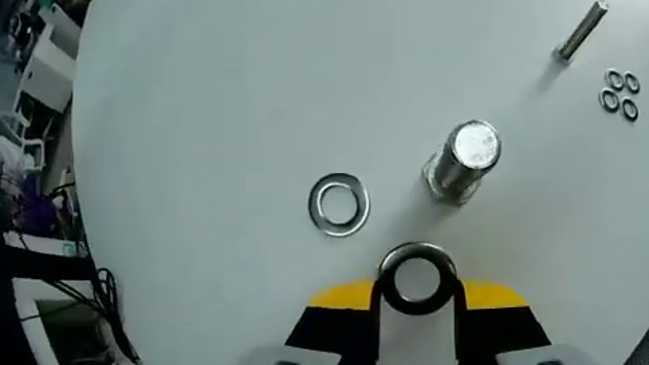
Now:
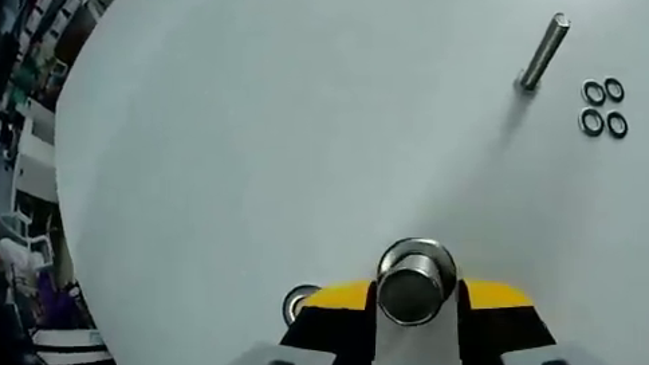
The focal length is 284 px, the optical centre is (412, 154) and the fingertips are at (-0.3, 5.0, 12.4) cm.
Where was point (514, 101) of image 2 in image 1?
[549, 66]
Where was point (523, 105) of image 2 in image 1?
[556, 72]
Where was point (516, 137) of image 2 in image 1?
[543, 100]
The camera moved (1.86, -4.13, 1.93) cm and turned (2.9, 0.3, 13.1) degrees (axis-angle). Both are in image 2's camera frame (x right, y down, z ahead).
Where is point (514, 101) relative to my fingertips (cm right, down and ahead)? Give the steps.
Same point in image 1: (549, 66)
Lens distortion: too large to triangulate
Depth by eye ≈ 16.1 cm
Right of the camera ≈ 6.1 cm
Down from the camera ≈ -3.2 cm
From the fingertips = (right, down, depth) - fingertips = (6.1, -3.2, 16.1) - (-0.3, 5.0, 12.4) = (6.4, -8.2, 3.7) cm
Is that point where the fingertips would close? no
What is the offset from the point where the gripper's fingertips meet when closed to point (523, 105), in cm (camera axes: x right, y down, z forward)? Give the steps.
Same point in image 1: (556, 72)
Lens distortion: too large to triangulate
Depth by eye ≈ 16.0 cm
Right of the camera ≈ 6.7 cm
Down from the camera ≈ -3.0 cm
From the fingertips = (right, down, depth) - fingertips = (6.7, -3.0, 16.0) - (-0.3, 5.0, 12.4) = (7.0, -8.0, 3.6) cm
Is that point where the fingertips would close? no
